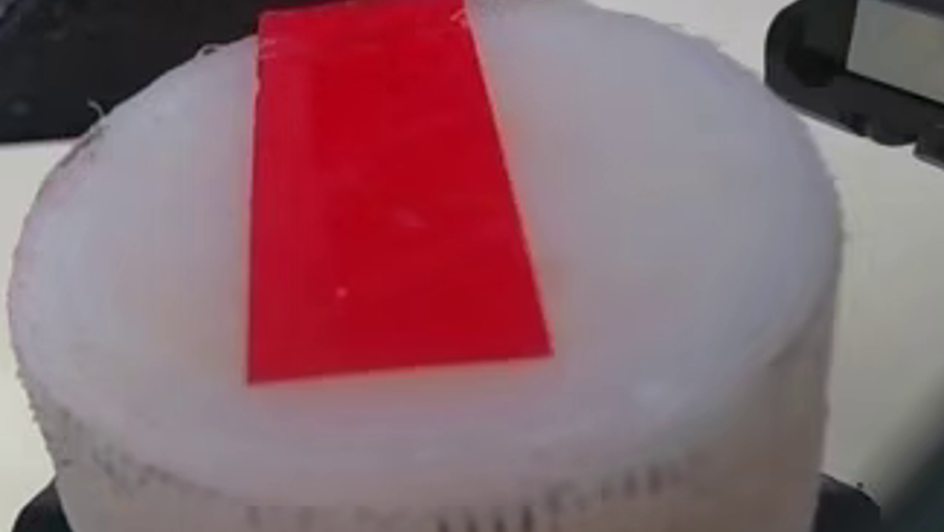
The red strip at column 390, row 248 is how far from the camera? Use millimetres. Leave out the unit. 56
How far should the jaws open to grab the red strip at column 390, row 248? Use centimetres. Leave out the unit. 1.3
